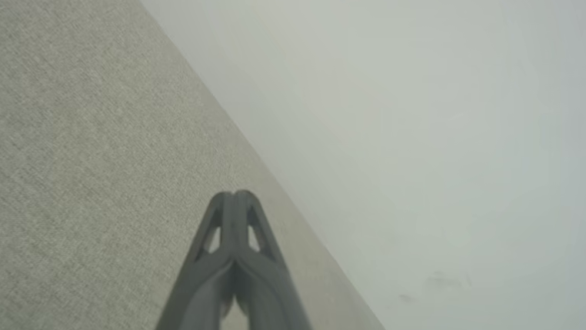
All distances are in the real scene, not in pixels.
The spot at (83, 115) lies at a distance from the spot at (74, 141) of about 2.3cm.
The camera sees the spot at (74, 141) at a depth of 20.2cm.
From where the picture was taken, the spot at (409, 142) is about 71.0cm away.
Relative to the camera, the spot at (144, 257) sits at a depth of 21.5cm.
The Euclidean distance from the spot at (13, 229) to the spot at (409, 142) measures 65.3cm.
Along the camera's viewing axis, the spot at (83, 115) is 21.7cm out.
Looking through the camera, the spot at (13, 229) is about 15.4cm away.
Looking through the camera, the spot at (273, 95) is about 66.6cm away.
